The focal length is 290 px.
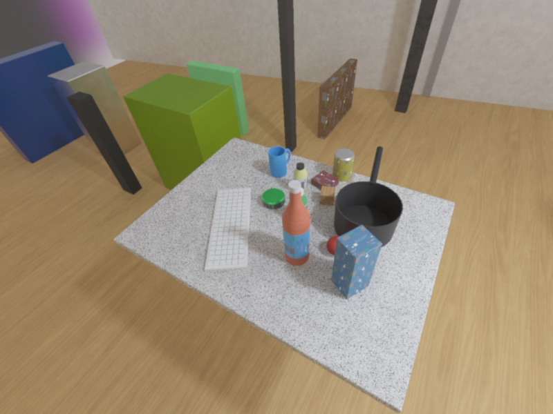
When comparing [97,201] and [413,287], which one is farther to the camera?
[97,201]

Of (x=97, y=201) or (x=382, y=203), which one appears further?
(x=97, y=201)

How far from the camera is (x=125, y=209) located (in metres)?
2.264

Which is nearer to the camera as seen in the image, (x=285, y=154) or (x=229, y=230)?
(x=229, y=230)

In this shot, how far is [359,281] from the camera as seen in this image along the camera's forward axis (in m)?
0.756

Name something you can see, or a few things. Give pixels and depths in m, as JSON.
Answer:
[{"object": "cube", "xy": [327, 195], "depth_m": 1.014}, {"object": "keyboard", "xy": [229, 230], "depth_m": 0.975}, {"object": "can", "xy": [273, 199], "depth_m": 1.041}, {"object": "pot", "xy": [368, 206], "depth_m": 1.025}]

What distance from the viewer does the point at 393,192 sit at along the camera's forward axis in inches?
35.94

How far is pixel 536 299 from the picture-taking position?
1.557 meters

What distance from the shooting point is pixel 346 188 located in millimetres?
956

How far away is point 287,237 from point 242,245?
0.654 ft

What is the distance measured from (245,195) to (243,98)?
188.3 cm

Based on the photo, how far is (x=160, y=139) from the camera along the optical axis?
1941 millimetres

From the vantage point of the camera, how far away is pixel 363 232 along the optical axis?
2.291 feet

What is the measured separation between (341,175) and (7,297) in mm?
2146

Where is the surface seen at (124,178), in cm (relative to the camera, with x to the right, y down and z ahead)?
(-118.7, -22.3, 224.5)

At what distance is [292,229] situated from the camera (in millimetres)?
757

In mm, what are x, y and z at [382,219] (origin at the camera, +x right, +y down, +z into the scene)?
(360, 43, 979)

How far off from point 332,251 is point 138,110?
5.327ft
